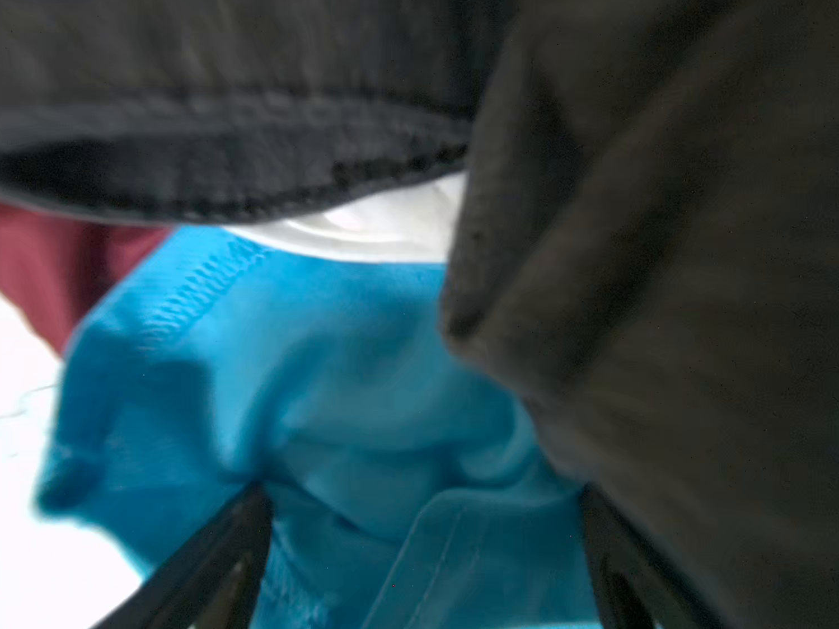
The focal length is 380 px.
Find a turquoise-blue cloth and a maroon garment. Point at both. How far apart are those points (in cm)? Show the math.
Turquoise-blue cloth: pixel (254, 363), depth ≈ 8.8 cm
Maroon garment: pixel (50, 261), depth ≈ 9.4 cm
Difference across the image ≈ 5.8 cm
Depth difference = 9.4 - 8.8 = 0.6 cm
Straight-line distance = √(difference across the image² + depth difference²) = √(5.8² + 0.6²) = 5.8 cm
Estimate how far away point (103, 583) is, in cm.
13.5
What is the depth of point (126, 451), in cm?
8.8
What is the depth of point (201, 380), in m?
0.094
